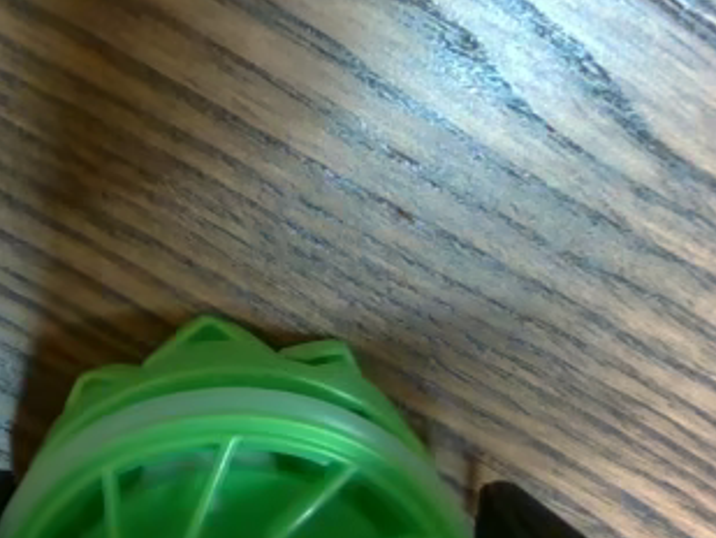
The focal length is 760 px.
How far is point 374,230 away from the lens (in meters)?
0.091

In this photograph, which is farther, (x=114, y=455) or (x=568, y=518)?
(x=568, y=518)

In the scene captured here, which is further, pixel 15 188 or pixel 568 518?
pixel 568 518

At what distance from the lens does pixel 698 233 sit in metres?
0.097

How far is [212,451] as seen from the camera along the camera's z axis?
0.073 m

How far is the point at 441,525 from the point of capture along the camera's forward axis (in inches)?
3.02

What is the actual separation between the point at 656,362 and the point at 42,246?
7.8 cm

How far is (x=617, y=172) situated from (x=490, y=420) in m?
0.035

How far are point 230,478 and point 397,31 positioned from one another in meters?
0.051

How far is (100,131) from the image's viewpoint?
0.082 meters

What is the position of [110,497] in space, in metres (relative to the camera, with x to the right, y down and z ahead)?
(-0.024, 0.022, 0.071)

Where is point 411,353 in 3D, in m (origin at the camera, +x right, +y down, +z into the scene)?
(0.006, 0.011, 0.097)

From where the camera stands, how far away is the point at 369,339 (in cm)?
9.5

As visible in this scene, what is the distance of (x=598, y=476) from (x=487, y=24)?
6.1 centimetres

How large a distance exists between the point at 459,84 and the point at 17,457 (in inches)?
2.84

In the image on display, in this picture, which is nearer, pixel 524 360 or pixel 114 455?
pixel 114 455

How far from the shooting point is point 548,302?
97 mm

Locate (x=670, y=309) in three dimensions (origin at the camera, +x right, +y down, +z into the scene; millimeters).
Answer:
(38, 5, 100)

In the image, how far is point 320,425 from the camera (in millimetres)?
73

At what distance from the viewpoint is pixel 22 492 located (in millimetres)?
72

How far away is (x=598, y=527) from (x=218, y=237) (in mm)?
66
